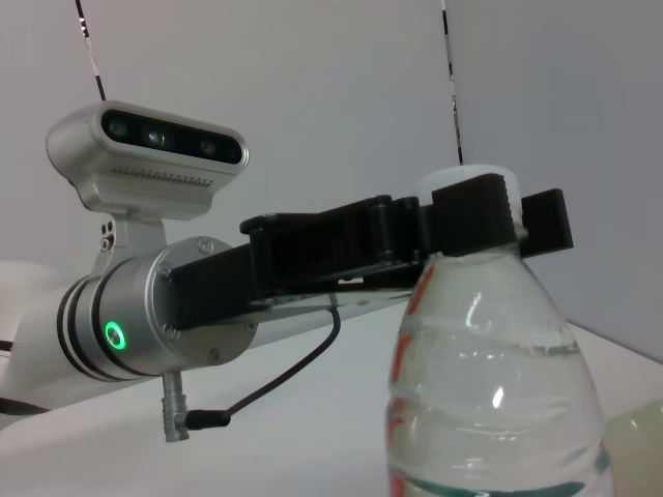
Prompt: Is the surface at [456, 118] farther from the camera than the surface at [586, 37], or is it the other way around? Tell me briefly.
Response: The surface at [456, 118], by depth.

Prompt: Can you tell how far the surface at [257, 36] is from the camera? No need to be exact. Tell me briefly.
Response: Roughly 70 cm from the viewpoint.

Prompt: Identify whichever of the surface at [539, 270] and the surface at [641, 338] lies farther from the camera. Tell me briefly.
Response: The surface at [539, 270] is farther.

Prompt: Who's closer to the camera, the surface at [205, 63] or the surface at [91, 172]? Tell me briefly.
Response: That's the surface at [91, 172].

